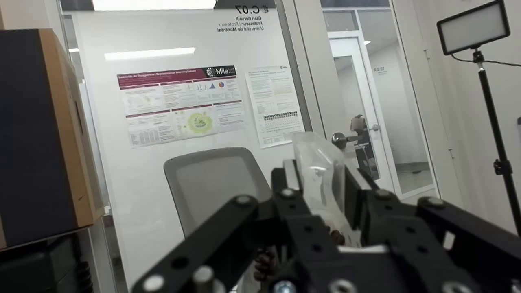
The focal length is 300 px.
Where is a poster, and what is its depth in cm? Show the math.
Pixel: (183, 105)
Opposite edges: (124, 111), (239, 91)
Size in the image = √((239 − 124)² + (111 − 91)²) = 117 px
Physical size ≈ 80.0 cm
Depth = focal length × physical size / size in the image = 300 × 80.0 / 117 = 205.1 cm
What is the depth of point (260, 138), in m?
2.28
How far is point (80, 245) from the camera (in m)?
0.97
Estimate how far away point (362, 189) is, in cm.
13.7
